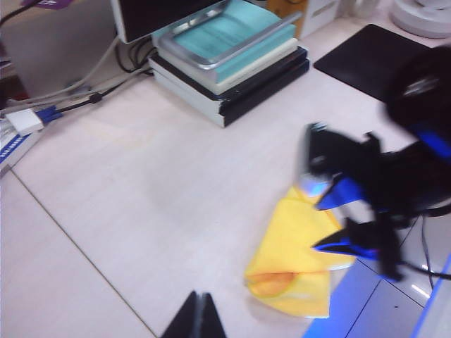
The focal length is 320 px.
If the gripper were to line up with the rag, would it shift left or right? right
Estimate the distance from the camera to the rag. Somewhere near 0.421m.
